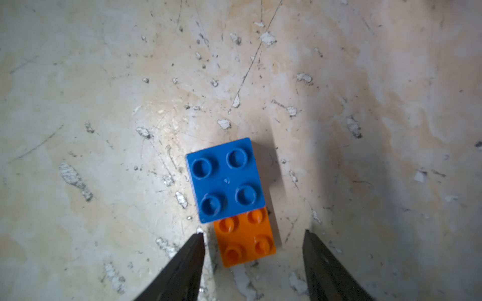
[request] Calling sorted(objects, key=lambda o: o.y) on pixel coordinates with y pointing down, which is last, the orange brick at (x=246, y=239) or the blue brick at (x=225, y=179)?
[reply] the orange brick
[request] Suppose you tipped the photo onto its side so its top edge faced right. Which of the orange brick at (x=246, y=239) or the blue brick at (x=225, y=179) would sit nearer the right edge?
[reply] the blue brick
